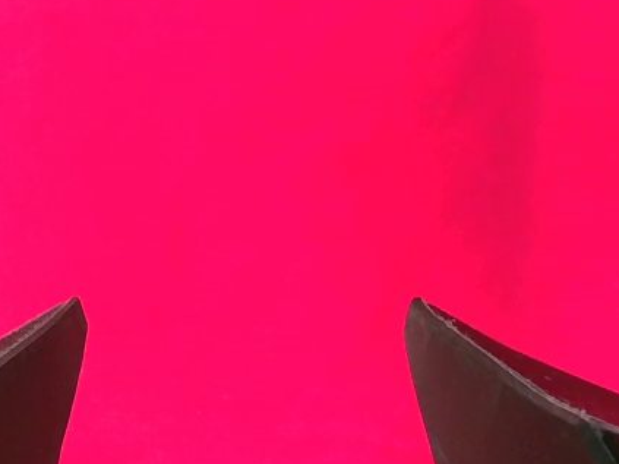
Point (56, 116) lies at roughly 0.338 meters from the camera.
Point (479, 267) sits 0.270 meters from the camera.
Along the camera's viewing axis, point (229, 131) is 0.302 meters out.
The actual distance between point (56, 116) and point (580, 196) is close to 0.288 meters.
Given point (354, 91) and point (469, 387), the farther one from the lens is point (354, 91).
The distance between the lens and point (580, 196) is 0.254 meters.
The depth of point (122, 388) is 0.343 meters.
